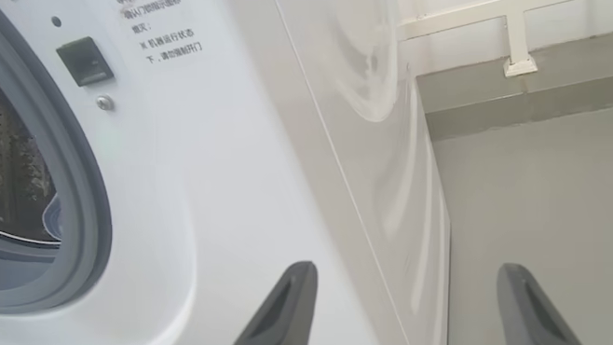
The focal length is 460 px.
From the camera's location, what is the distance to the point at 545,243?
0.668 meters

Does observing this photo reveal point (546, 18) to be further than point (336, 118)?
Yes

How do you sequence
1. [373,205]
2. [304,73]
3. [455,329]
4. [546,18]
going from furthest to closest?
1. [546,18]
2. [455,329]
3. [373,205]
4. [304,73]

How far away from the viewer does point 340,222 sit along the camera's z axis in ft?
0.955

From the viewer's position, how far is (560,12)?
43.43 inches

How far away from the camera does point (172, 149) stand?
0.883 feet

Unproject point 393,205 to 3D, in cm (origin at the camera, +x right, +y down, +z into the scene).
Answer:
(7.9, 3.0, 41.6)

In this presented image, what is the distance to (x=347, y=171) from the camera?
0.313 meters

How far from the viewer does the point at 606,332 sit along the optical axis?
49.3cm

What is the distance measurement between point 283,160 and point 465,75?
1.047m

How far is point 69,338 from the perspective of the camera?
434mm

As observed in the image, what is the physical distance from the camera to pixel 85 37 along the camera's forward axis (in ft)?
0.875

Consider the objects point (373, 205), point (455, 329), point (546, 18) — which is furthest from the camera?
point (546, 18)

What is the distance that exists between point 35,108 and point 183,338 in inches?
7.25

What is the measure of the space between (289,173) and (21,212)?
390 mm

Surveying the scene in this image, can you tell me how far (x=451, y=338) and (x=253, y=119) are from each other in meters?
0.470

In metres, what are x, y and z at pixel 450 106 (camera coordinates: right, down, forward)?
(0.332, -0.155, 1.054)

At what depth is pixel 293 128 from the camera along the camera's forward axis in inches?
10.08

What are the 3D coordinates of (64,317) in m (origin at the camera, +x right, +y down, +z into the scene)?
(-0.208, 0.126, 0.420)

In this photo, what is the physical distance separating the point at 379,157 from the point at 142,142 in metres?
0.191

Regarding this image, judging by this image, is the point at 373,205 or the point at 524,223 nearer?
the point at 373,205

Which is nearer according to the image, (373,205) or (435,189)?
(373,205)

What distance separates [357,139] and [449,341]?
37.0 centimetres
